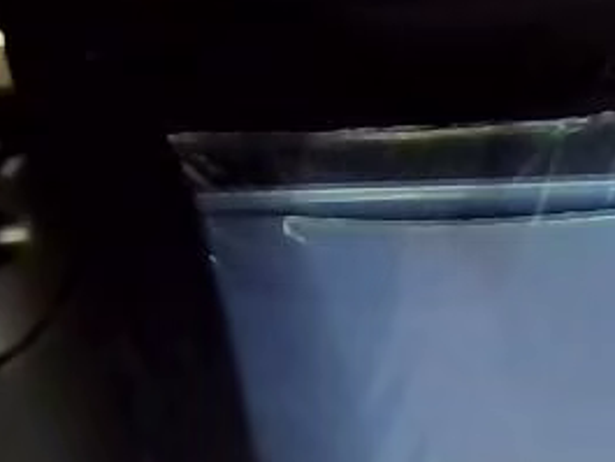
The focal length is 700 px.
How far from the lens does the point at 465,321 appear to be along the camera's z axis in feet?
0.236

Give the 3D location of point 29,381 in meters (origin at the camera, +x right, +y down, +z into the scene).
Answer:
(-0.019, 0.010, 0.047)

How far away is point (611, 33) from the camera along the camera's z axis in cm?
6.7

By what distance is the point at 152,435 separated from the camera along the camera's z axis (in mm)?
53

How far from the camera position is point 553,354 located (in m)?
0.071

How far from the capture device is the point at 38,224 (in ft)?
0.147

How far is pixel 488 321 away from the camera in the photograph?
0.234 feet

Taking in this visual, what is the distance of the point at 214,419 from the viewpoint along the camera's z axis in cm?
6.5

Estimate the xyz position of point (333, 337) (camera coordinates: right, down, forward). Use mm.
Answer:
(3, 12, 75)

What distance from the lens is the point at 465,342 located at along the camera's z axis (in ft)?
0.238

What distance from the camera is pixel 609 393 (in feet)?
0.232

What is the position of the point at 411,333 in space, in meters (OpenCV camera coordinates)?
(0.011, 0.011, 0.074)
